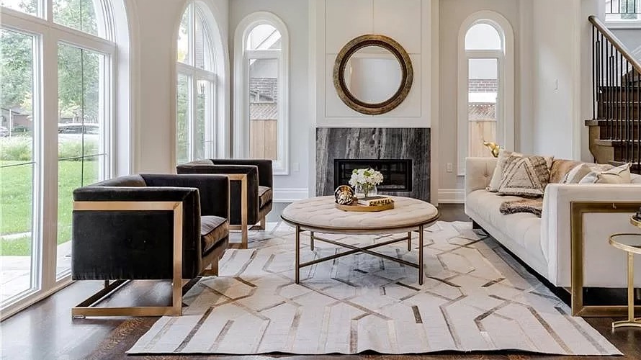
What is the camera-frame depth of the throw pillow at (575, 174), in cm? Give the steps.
Edge pixels: (566, 183), (587, 163)
Real size parallel to the image plane ≈ 22.7 cm
Size in the image = √((587 - 566)² + (183 - 163)²) = 29 px
Focal length ≈ 450 px
Distance from the camera = focal length · real size / size in the image = 450 · 22.7 / 29 = 352.2 cm
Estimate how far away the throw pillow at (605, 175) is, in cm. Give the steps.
Edge pixels: (578, 182), (631, 177)
Real size parallel to the image plane ≈ 34.5 cm
Size in the image = √((631 - 578)² + (182 - 177)²) = 53 px
Distance from the camera = focal length · real size / size in the image = 450 · 34.5 / 53 = 292.9 cm
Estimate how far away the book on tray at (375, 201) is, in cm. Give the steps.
Edge pixels: (356, 202), (393, 200)
Real size parallel to the image plane ≈ 28.8 cm
Size in the image = √((393 - 356)² + (202 - 200)²) = 37 px
Distance from the camera = focal length · real size / size in the image = 450 · 28.8 / 37 = 350.3 cm
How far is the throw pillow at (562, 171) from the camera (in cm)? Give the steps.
Edge pixels: (551, 163), (581, 163)
Real size parallel to the image plane ≈ 26.5 cm
Size in the image = 581 - 551 = 30 px
Distance from the camera = focal length · real size / size in the image = 450 · 26.5 / 30 = 397.5 cm
